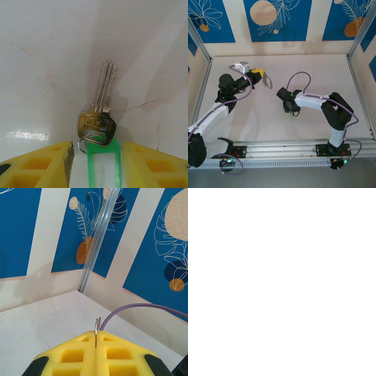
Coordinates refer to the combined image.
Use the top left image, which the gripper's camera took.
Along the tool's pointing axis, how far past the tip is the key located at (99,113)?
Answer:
1.2 cm
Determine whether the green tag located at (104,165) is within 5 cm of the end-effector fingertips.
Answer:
yep
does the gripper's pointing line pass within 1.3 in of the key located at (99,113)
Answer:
yep
